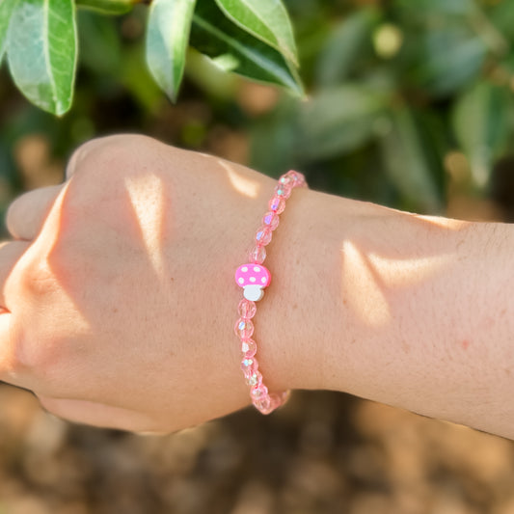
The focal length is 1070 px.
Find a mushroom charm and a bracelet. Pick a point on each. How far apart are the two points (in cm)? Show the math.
Mushroom charm: pixel (253, 281), depth ≈ 29.0 cm
Bracelet: pixel (256, 292), depth ≈ 29.2 cm
Gap in the image plane ≈ 0.3 cm
Depth gap = 29.2 - 29.0 = 0.2 cm
Straight-line distance = √(gap in the image plane² + depth gap²) = √(0.3² + 0.2²) = 0.4 cm
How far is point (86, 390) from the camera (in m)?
0.308
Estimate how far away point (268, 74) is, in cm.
29.1
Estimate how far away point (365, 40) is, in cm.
41.6
